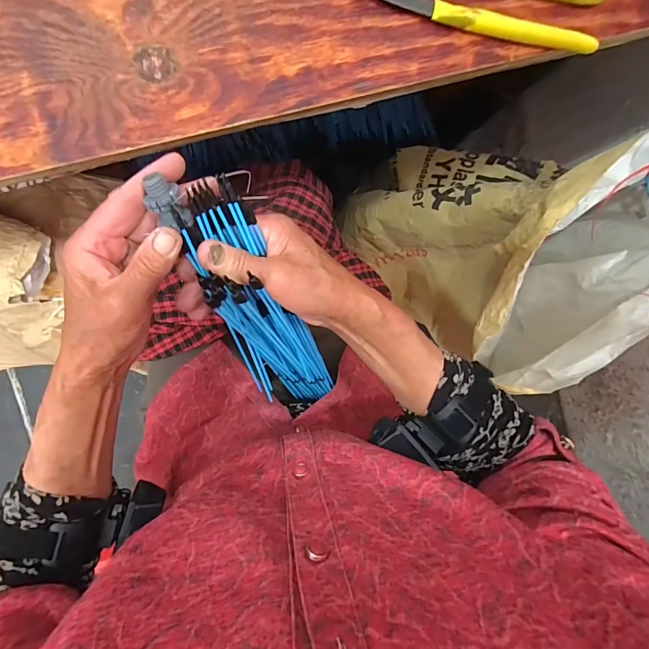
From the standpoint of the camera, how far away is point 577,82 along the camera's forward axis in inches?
32.34

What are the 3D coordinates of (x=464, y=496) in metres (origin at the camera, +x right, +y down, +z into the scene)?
(0.091, 0.113, 0.267)

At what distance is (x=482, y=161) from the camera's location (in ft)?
2.412

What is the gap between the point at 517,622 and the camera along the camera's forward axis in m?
0.185

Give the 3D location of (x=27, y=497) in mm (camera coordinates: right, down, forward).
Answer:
(-213, 123, 270)

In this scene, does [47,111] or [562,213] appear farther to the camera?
[562,213]

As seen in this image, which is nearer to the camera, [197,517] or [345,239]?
[197,517]

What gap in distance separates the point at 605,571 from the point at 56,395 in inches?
13.55

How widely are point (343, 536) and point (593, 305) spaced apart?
0.502 meters

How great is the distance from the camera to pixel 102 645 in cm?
18.6

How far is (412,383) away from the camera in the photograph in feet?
1.065

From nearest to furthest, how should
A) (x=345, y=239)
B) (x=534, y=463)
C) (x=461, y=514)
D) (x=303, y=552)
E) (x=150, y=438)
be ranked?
1. (x=303, y=552)
2. (x=461, y=514)
3. (x=534, y=463)
4. (x=150, y=438)
5. (x=345, y=239)

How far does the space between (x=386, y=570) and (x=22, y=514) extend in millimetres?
256

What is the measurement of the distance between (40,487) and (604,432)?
4.007 feet

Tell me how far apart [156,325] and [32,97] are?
0.260 m

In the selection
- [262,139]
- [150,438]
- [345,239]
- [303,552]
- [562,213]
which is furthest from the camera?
[345,239]

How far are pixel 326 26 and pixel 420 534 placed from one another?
37.1 cm

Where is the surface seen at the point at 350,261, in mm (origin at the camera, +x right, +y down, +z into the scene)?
(33, -87, 528)

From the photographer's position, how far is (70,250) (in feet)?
0.773

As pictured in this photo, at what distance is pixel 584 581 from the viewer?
20.4 cm

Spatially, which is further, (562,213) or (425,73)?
(562,213)

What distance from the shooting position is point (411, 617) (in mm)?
184

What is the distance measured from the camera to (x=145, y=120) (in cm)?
29.2
